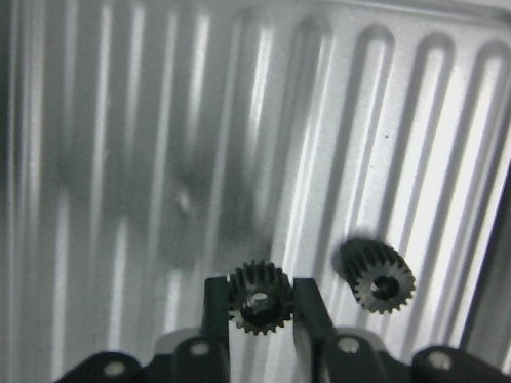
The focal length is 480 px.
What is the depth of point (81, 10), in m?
0.148
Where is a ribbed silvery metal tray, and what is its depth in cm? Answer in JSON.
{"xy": [192, 87], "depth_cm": 15.6}
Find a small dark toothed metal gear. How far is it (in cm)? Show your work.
Position in the image: (260, 288)
Edges: (260, 262), (260, 332)
Size in the image = 332 - 262 = 70 px
Actual size ≈ 2.1 cm
Distance = focal length · actual size / size in the image = 480 · 2.1 / 70 = 14.4 cm
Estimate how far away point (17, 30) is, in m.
0.148
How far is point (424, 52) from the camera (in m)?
0.156
